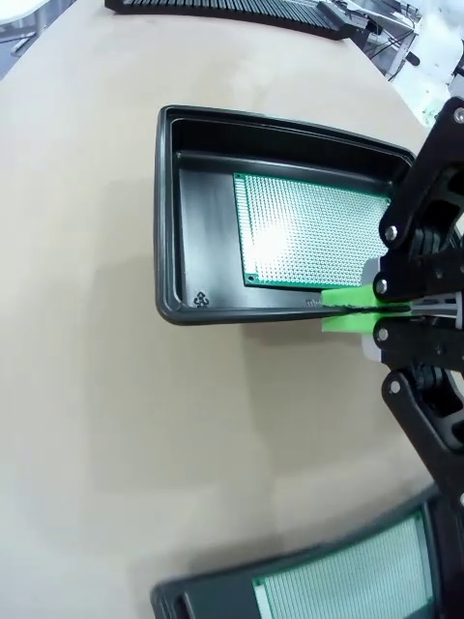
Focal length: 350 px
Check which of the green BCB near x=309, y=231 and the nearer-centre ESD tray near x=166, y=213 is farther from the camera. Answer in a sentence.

Between the green BCB near x=309, y=231 and the nearer-centre ESD tray near x=166, y=213, the more distant from the lens is the green BCB.

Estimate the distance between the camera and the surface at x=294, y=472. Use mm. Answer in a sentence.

The depth of the surface at x=294, y=472 is 189 millimeters.

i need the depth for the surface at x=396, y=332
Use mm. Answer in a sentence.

The distance between the lens and the surface at x=396, y=332 is 103 millimeters.

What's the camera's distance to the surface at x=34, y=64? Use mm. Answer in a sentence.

The surface at x=34, y=64 has a depth from the camera of 334 millimeters.

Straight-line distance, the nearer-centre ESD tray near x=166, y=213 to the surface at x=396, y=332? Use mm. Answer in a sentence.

A string stretched from the nearer-centre ESD tray near x=166, y=213 to the surface at x=396, y=332 would measure 98 millimeters.

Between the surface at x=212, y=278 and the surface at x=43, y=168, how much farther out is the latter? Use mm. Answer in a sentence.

From the viewpoint, the surface at x=43, y=168 is farther than the surface at x=212, y=278 by approximately 101 millimeters.

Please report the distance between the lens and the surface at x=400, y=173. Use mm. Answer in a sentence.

The estimated depth of the surface at x=400, y=173 from the camera is 202 millimeters.

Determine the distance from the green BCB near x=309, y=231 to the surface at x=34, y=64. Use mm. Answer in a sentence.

As the crow flies, the green BCB near x=309, y=231 to the surface at x=34, y=64 is 463 millimeters.

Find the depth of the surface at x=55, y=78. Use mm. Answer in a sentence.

The camera is separated from the surface at x=55, y=78 by 319 millimeters.

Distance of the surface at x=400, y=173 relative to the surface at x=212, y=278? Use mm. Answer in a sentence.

The 3D distance between the surface at x=212, y=278 and the surface at x=400, y=173 comes to 151 millimeters.

